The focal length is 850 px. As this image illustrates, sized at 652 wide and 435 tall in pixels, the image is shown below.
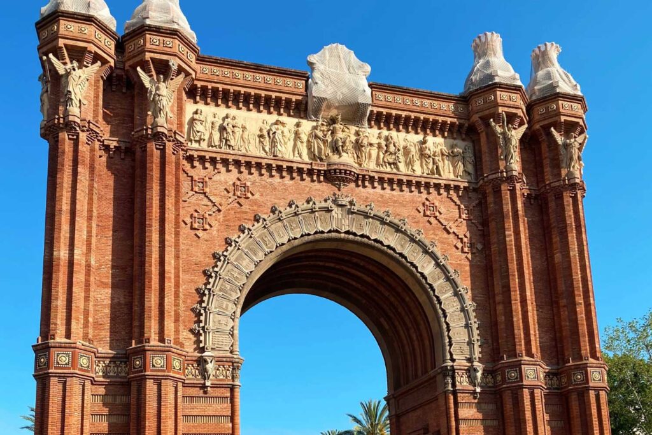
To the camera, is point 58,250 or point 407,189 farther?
point 407,189

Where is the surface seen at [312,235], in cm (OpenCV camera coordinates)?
(-32, 45, 2062)

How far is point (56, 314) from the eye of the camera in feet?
55.9

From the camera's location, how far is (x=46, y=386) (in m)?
16.5

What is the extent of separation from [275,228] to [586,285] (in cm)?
826

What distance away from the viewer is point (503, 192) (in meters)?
22.0

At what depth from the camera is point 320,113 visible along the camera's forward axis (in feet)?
71.1

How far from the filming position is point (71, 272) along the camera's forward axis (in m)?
17.5

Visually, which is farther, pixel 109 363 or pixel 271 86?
pixel 271 86

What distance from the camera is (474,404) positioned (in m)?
20.5

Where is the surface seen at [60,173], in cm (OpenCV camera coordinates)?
(-571, -94, 1816)

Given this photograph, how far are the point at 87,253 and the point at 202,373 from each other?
3574 millimetres

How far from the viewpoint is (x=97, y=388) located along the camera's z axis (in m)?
17.3

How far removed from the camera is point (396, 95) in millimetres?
22500

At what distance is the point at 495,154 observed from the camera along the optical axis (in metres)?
22.5

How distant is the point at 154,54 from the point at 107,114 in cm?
179

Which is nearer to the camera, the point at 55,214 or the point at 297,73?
the point at 55,214

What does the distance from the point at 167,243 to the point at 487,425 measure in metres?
8.83

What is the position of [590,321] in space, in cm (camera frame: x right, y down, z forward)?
(677, 267, 2161)

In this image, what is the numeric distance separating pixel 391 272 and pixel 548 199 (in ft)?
15.8

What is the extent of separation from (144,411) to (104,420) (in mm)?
936
